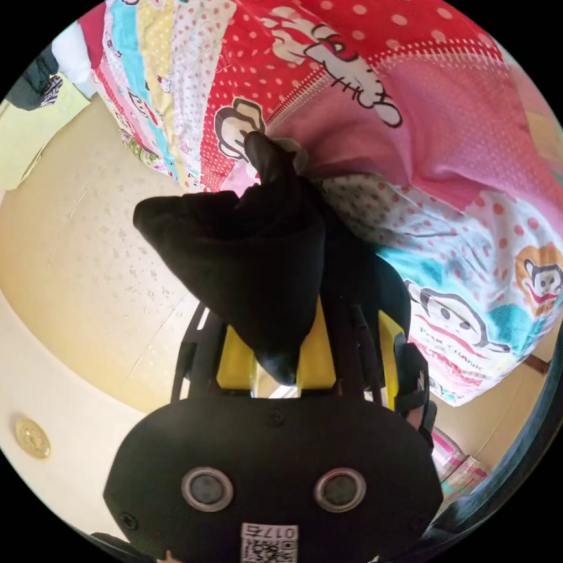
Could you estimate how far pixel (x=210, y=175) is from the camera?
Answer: The distance from the camera to pixel (x=210, y=175) is 45.6 centimetres.
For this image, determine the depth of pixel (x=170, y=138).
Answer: The distance from the camera to pixel (x=170, y=138) is 36.0 centimetres.
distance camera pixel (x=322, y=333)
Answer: The distance from the camera to pixel (x=322, y=333) is 7.8 centimetres.
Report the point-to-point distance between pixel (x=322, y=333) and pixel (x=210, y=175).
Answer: Going straight from pixel (x=322, y=333) to pixel (x=210, y=175) covers 55.3 centimetres.
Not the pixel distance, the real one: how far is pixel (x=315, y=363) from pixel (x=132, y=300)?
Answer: Measured in 3D, the distance from pixel (x=315, y=363) to pixel (x=132, y=300) is 155.2 centimetres.
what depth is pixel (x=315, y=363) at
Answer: The distance from the camera to pixel (x=315, y=363) is 6.6 centimetres.
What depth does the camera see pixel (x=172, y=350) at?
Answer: The range from the camera to pixel (x=172, y=350) is 138.1 centimetres.
